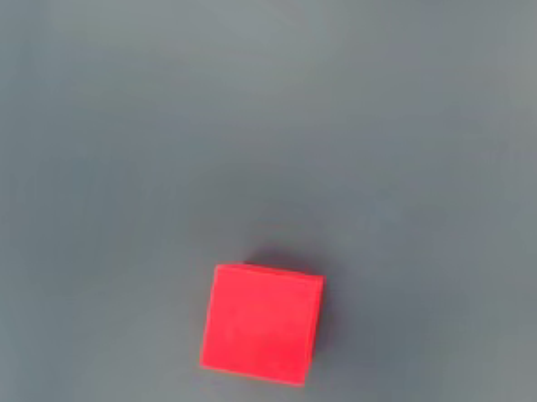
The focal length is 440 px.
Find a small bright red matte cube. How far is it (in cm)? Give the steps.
Location: (262, 308)
Edges: (209, 314), (315, 331)
Span in the image = √((315 − 209)² + (331 − 314)²) = 107 px
Actual span ≈ 3.6 cm
Distance from the camera = focal length × actual span / span in the image = 440 × 3.6 / 107 = 14.8 cm
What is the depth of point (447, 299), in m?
0.18
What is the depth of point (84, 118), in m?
0.20
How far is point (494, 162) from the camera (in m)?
0.18
